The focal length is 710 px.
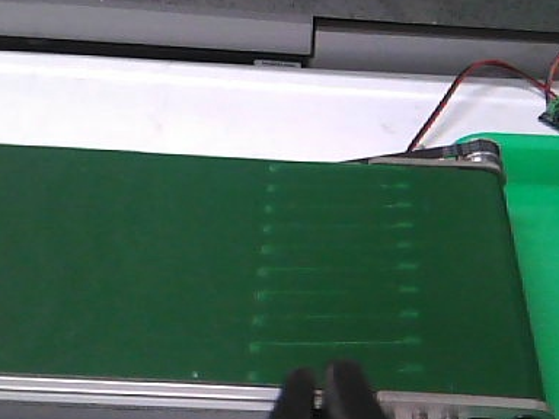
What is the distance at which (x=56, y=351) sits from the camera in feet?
1.07

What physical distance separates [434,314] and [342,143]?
21.1cm

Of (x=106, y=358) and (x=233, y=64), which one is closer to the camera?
(x=106, y=358)

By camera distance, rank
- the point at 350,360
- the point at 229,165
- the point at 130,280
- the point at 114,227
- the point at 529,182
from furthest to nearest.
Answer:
the point at 529,182 → the point at 229,165 → the point at 114,227 → the point at 130,280 → the point at 350,360

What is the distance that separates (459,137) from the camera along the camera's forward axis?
20.82 inches

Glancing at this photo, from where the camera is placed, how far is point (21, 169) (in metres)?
0.40

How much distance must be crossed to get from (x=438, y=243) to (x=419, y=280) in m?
0.03

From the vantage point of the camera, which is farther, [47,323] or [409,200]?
[409,200]

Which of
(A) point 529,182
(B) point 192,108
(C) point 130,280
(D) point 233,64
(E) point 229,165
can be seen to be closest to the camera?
(C) point 130,280

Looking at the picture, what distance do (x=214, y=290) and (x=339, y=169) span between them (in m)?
0.11

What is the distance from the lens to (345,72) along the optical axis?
0.58 metres

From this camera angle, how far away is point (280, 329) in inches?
13.21

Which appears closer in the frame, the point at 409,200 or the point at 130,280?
the point at 130,280

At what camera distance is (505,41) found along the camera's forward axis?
555 mm

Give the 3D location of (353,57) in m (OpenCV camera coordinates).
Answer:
(0.060, -0.123, 0.580)

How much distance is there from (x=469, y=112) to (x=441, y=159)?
0.480ft

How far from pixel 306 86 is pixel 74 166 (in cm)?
22.4

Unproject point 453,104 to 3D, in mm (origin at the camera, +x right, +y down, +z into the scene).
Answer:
(136, -82, 555)

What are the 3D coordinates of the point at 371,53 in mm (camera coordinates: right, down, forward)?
(74, -126, 576)

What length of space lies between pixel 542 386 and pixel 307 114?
0.29 m

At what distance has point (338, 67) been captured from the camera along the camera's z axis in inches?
23.17

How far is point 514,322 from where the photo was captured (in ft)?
1.10

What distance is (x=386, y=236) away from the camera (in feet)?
1.23
